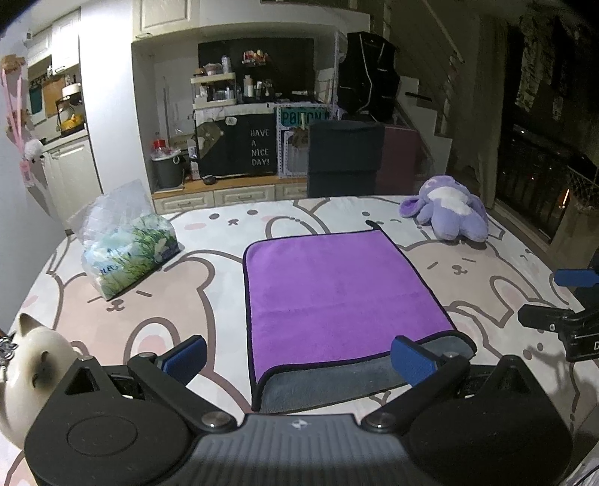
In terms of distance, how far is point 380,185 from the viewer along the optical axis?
2020 mm

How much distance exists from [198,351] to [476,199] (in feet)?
2.40

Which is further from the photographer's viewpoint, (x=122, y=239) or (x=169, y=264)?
(x=169, y=264)

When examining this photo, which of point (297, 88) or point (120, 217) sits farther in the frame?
point (297, 88)

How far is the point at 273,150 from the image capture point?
2.00m

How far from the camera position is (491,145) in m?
2.21

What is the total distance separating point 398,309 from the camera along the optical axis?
39.4 cm

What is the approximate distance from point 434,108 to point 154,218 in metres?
2.40

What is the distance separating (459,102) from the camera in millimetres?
2155

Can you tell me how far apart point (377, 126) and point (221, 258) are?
3.569 feet

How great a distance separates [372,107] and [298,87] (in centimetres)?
68.1

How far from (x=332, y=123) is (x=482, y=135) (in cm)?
231.4

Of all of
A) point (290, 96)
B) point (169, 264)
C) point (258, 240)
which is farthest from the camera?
point (290, 96)

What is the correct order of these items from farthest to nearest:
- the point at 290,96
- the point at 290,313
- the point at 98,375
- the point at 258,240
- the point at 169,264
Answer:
the point at 290,96 → the point at 258,240 → the point at 169,264 → the point at 290,313 → the point at 98,375

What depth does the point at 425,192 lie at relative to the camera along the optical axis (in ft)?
2.05

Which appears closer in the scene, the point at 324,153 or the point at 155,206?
the point at 324,153

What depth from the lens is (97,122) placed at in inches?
55.96

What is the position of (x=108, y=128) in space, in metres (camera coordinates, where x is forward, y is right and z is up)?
(1.486, -1.382, 1.053)

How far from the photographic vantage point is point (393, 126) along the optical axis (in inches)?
70.70

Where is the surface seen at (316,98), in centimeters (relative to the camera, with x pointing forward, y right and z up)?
(200.7, 14.7, 145.9)

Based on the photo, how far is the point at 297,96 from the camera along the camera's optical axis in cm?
197.5

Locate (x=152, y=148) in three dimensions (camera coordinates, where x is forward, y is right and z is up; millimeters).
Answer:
(1855, -1160, 991)

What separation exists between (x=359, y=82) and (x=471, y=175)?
1861mm
